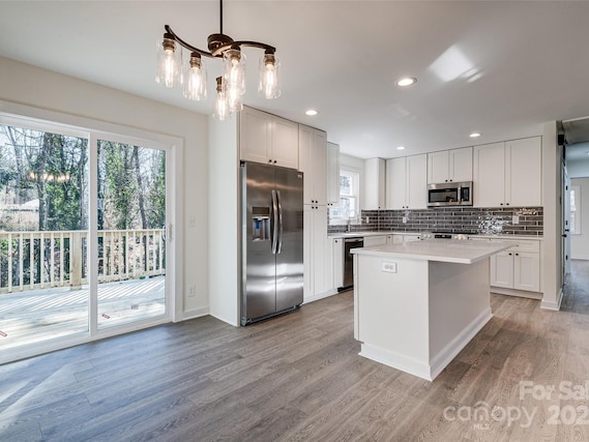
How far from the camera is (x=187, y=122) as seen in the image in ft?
11.7

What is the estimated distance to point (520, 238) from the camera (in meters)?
4.37

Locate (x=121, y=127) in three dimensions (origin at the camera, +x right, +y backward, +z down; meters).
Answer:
(-1.77, -3.03, -0.95)

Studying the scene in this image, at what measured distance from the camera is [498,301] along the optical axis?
426 centimetres

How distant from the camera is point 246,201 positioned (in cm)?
330

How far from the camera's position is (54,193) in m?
2.81

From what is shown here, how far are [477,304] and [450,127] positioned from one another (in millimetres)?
2340

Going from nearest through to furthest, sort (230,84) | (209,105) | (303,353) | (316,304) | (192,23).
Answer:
(230,84) < (192,23) < (303,353) < (209,105) < (316,304)

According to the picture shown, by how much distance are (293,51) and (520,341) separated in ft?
11.0

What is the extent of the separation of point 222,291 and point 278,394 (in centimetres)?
173

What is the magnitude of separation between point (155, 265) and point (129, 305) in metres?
0.54

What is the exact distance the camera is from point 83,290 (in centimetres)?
296

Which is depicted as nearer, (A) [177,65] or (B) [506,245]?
(A) [177,65]

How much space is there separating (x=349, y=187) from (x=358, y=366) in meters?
4.05

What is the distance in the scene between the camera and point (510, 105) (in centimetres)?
322

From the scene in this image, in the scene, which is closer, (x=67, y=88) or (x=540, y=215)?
(x=67, y=88)

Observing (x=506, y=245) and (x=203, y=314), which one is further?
(x=203, y=314)

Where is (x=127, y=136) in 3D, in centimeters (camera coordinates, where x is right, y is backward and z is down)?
(-175, -311, -89)

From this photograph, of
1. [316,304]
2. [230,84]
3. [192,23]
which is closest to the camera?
[230,84]

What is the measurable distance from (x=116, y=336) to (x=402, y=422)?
9.15 feet

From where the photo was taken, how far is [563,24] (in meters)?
1.89

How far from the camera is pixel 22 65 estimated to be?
2.48 m

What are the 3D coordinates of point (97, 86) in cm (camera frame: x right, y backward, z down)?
(-191, -288, -131)
